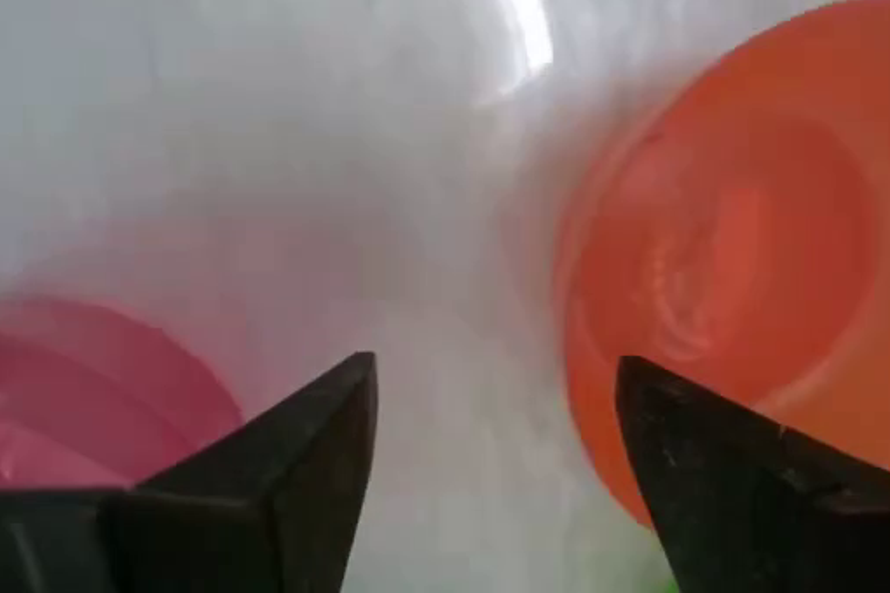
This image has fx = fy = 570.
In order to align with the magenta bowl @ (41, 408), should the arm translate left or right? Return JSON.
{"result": "left"}

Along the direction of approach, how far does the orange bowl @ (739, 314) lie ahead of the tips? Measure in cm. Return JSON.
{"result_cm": 6}

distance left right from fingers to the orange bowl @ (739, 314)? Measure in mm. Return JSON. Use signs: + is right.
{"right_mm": 77}

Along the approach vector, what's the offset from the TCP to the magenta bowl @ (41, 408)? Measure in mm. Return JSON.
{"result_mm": 33}

